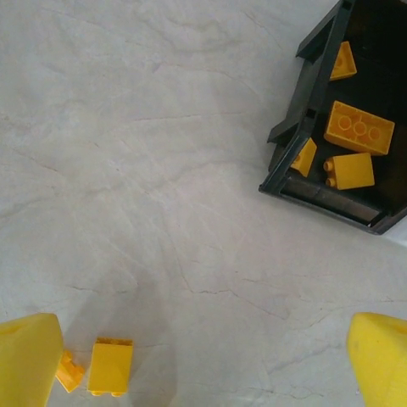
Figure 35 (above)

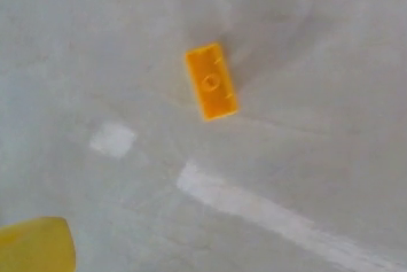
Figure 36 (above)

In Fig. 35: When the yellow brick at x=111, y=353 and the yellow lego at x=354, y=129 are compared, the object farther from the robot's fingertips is the yellow lego.
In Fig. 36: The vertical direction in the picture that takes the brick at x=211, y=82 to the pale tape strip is down.
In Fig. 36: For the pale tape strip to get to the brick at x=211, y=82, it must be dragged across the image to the left.
